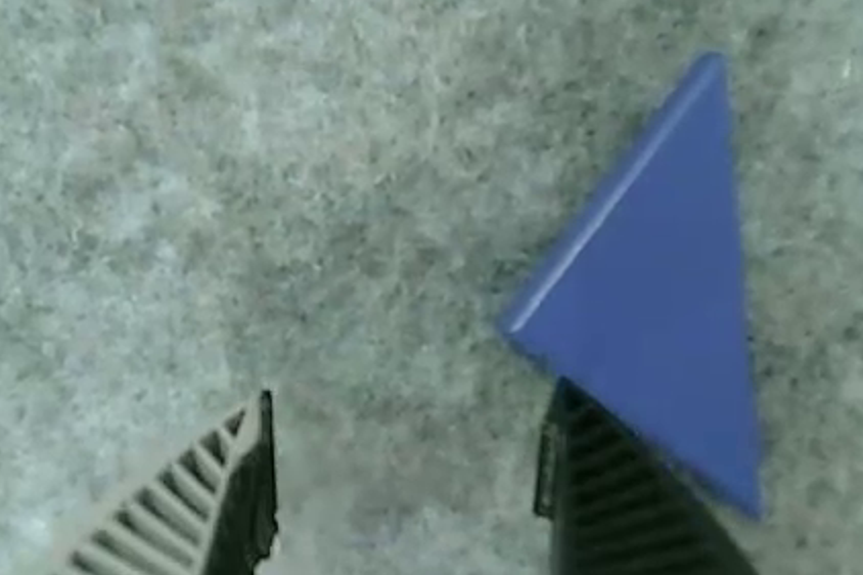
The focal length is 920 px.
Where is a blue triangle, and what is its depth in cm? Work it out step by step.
Position in the image: (632, 305)
Edges: (512, 304), (744, 283)
Apparent size = √((744 − 512)² + (304 − 283)²) = 233 px
Actual size ≈ 3.3 cm
Depth = focal length × actual size ÷ apparent size = 920 × 3.3 ÷ 233 = 13.0 cm
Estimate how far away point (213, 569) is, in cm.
9.3
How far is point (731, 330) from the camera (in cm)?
13.2
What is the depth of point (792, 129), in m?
0.14
